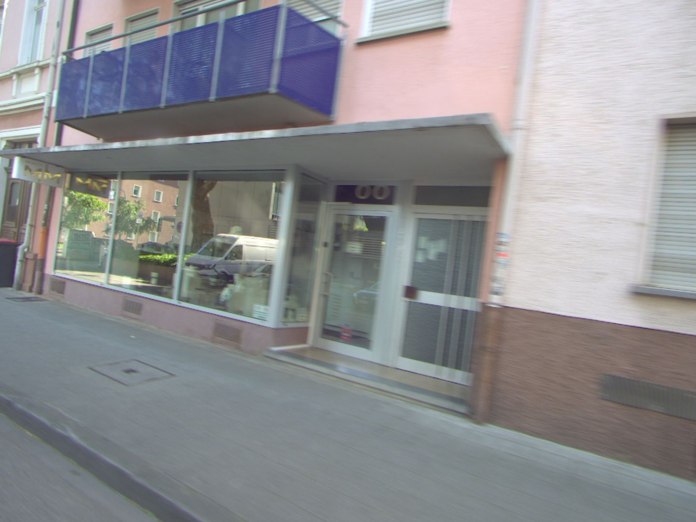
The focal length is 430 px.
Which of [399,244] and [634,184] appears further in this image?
[399,244]

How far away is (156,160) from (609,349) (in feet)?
21.5

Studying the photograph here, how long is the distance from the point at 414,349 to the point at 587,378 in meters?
2.47

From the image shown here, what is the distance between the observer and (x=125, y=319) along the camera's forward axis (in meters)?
7.58

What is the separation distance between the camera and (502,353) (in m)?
4.21

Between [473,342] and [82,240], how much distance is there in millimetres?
30363

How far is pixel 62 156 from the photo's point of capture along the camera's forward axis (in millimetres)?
7621

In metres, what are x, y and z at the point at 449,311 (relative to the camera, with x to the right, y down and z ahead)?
(1.27, 0.61, 5.38)

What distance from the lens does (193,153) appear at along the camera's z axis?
600cm

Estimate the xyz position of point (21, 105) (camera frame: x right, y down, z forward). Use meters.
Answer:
(-7.64, -3.49, 10.21)

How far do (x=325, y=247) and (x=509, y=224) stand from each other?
2942 mm

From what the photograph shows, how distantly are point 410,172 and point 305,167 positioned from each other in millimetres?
1461

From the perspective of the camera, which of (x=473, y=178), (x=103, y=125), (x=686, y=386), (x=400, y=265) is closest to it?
(x=686, y=386)

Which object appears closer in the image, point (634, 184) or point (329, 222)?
point (634, 184)

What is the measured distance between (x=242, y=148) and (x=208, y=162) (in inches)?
49.8

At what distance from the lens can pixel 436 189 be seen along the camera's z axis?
5.66 metres

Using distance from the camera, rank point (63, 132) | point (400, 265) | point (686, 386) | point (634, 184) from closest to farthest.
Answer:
point (686, 386) → point (634, 184) → point (400, 265) → point (63, 132)

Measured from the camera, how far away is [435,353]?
546 centimetres

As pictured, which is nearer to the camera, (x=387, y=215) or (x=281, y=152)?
(x=281, y=152)

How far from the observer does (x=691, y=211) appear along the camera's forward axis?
12.1 ft

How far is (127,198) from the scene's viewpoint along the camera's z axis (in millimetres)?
8150

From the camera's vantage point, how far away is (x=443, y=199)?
558 centimetres

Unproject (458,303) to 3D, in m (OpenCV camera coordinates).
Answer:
(1.37, 0.51, 5.32)
